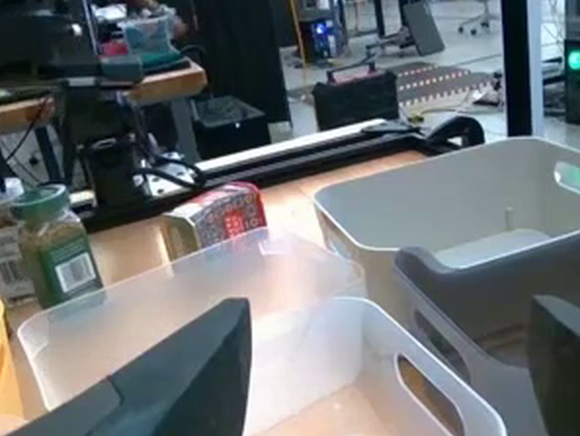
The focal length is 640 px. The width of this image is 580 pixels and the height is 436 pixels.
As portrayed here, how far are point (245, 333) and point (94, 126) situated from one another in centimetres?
65.3

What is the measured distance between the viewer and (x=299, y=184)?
33.82 inches

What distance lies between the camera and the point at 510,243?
0.527m

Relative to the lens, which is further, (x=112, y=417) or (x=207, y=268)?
(x=207, y=268)

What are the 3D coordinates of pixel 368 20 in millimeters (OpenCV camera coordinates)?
(562, -1406, 4495)

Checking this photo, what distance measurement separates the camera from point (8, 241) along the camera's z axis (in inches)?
22.77

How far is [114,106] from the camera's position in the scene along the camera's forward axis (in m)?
0.702

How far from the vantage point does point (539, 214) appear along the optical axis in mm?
520

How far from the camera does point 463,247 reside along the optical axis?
0.534 m

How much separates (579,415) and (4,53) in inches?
18.06

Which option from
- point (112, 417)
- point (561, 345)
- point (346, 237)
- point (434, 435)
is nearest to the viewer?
point (112, 417)

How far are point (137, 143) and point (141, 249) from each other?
13.8cm

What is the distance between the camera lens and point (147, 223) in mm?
752

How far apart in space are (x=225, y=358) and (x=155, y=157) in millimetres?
728

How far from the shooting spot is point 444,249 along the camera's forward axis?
0.533 meters

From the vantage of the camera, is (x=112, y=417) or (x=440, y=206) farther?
(x=440, y=206)

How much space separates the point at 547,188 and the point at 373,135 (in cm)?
46.8

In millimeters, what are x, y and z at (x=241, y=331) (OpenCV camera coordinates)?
(-7, 17, 93)

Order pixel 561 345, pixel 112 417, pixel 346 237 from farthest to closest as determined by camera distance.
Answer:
pixel 346 237 > pixel 561 345 > pixel 112 417

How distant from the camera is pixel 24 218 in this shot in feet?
1.660

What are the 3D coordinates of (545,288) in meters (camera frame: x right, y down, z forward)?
(0.159, 0.044, 0.385)

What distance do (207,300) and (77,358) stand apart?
3.64 inches

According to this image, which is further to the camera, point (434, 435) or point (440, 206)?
point (440, 206)
